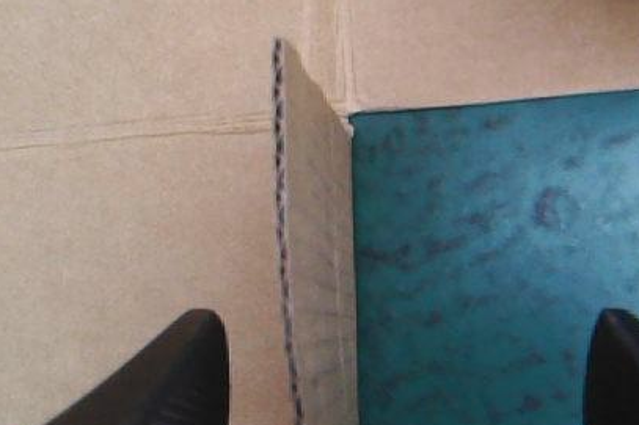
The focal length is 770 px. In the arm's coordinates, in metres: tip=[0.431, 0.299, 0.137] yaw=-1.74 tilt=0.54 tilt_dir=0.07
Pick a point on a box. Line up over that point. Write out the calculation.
Box: pixel (115, 162)
Going straight down, the gripper lands at: (429, 344)
Error right in the picture ~ -0.078 m
Error up in the picture ~ 0.040 m
Picture right, in the arm's axes = (cos(yaw), sin(yaw)) = (cos(-1.74), sin(-1.74)) = (-0.168, -0.986)
Picture up, in the arm's axes = (-sin(yaw), cos(yaw)) = (0.986, -0.168)
Move = error right * picture right + error up * picture up = -0.078 * (-0.168, -0.986) + 0.040 * (0.986, -0.168) = (0.053, 0.070) m
Target = tip + move = (0.431, 0.299) + (0.053, 0.070) = (0.484, 0.369) m
Distance to move = sqrt(0.053**2 + 0.070**2) = 0.088 m
Lined up before the move (within 0.02 m)? 0.088 >= 0.02, so no
